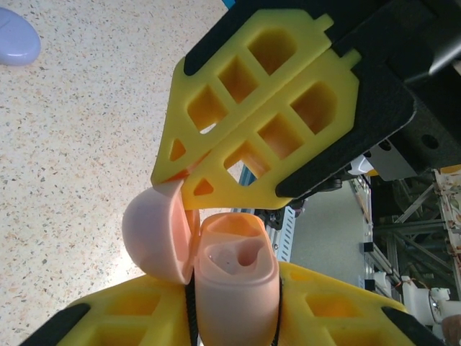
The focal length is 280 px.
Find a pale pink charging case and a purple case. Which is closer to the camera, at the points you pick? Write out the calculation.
Pale pink charging case: at (234, 289), depth ≈ 5.9 cm
Purple case: at (14, 40), depth ≈ 24.1 cm
Comparison: 5.9 < 24.1
Answer: pale pink charging case
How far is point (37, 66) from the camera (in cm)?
26.7
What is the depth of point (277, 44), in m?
0.07
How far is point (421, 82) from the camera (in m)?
0.07
